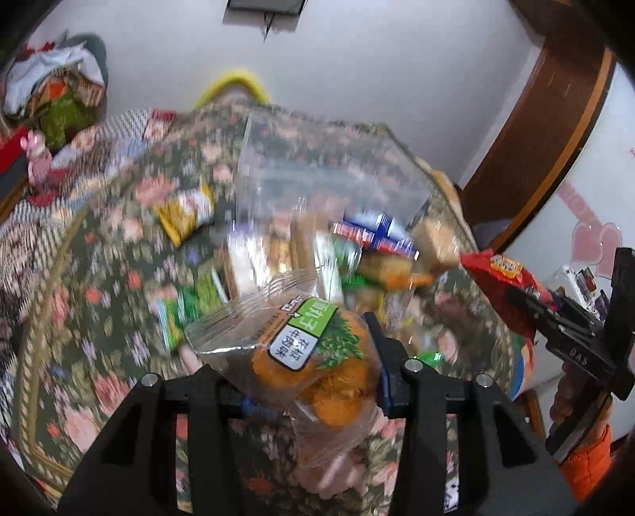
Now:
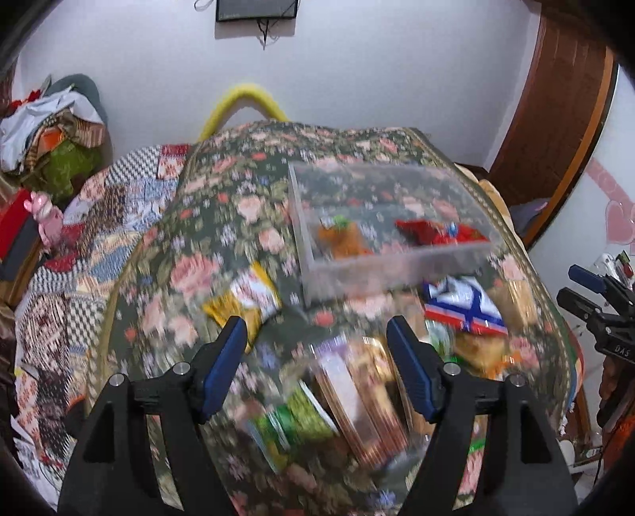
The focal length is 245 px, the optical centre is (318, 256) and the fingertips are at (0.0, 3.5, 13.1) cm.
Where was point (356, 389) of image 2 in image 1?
[249, 261]
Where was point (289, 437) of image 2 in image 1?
[188, 311]
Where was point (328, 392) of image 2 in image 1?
[226, 263]
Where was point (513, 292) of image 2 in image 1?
[430, 227]
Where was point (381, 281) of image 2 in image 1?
[301, 197]
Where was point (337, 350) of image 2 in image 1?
[242, 229]
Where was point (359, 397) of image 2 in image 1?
[250, 266]
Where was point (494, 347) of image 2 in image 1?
[400, 268]
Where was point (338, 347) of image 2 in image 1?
[244, 228]
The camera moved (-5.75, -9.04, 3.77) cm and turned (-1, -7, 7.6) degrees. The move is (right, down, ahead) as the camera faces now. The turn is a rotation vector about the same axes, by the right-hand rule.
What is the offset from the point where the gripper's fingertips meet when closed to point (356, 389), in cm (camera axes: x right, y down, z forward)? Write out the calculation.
In image 1: (249, 261)
Lens distortion: too large to triangulate
Depth: about 15.8 cm
Right of the camera: about 2.8 cm
Down from the camera: about 9.7 cm
Offset = (right, down, depth) - fingertips = (2.8, 9.7, 15.8) - (0.0, 3.5, 13.1) = (2.8, 6.2, 2.7) cm
Between the fingers? no
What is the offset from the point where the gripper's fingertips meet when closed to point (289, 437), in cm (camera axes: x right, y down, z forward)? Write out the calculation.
In image 1: (188, 311)
Lens distortion: too large to triangulate
Depth: about 15.7 cm
Right of the camera: about -2.3 cm
Down from the camera: about 14.6 cm
Offset = (right, down, depth) - fingertips = (-2.3, 14.6, 15.7) - (0.0, 3.5, 13.1) = (-2.3, 11.1, 2.6) cm
Between the fingers? no
